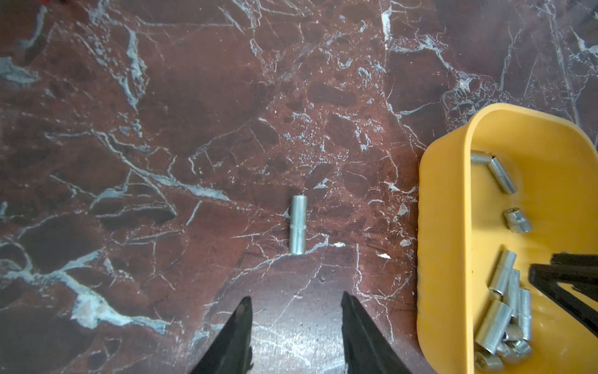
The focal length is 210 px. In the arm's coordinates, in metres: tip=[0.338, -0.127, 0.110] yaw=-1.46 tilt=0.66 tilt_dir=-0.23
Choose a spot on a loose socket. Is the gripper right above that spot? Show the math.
Loose socket: pixel (298, 225)
Going straight down, the gripper lands at: (271, 263)
Offset right in the image ≈ 0.022 m
Offset up in the image ≈ 0.032 m
Image right, in the arm's axes = (cos(yaw), sin(yaw)) = (cos(-1.46), sin(-1.46)) = (0.111, -0.994)
Image up, in the arm's axes = (-sin(yaw), cos(yaw)) = (0.994, 0.111)
Move = offset right × image right + offset up × image up = 0.022 × (0.111, -0.994) + 0.032 × (0.994, 0.111) = (0.034, -0.018) m
New position = tip + move = (0.338, -0.127) + (0.034, -0.018) = (0.372, -0.145) m
Length of the move = √(0.034² + (-0.018)²) = 0.038 m
Lined up (within 0.02 m)? 0.038 ≥ 0.02, so no
